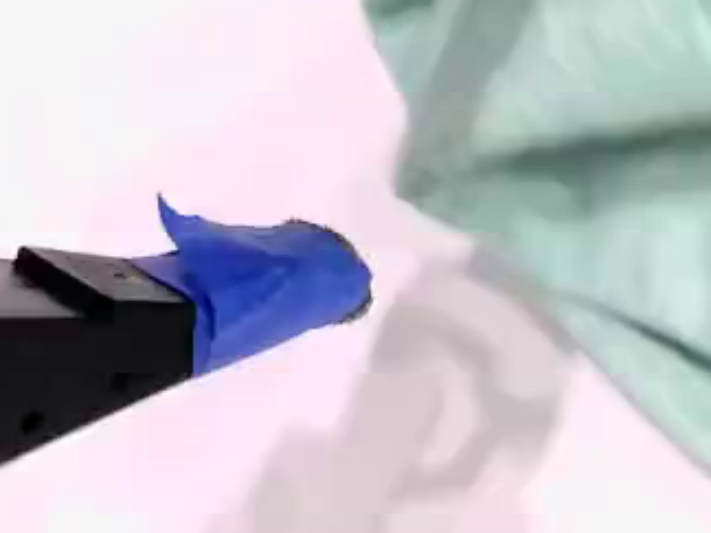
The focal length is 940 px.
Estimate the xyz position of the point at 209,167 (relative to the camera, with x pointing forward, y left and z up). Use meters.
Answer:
(0.230, 0.034, 0.026)

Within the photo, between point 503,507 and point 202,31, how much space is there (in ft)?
0.481

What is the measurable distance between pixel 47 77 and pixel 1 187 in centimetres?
3.7

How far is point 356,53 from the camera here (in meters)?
0.205

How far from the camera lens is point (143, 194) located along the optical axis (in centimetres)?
24.5

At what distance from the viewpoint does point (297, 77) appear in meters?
0.216

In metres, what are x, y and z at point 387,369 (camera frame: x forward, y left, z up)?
(0.188, -0.007, -0.023)

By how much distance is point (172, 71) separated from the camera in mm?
244

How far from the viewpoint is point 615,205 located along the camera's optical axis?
147 mm

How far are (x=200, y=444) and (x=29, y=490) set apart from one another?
0.065 m

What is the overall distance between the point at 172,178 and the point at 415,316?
0.278 ft

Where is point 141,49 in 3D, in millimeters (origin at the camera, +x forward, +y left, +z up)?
(253, 54, 62)

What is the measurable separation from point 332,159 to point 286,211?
0.017 meters

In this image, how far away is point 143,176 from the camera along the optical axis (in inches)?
9.64

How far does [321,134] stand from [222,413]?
73 millimetres

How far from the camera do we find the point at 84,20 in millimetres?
270

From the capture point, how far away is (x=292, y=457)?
202 mm

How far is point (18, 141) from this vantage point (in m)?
0.282
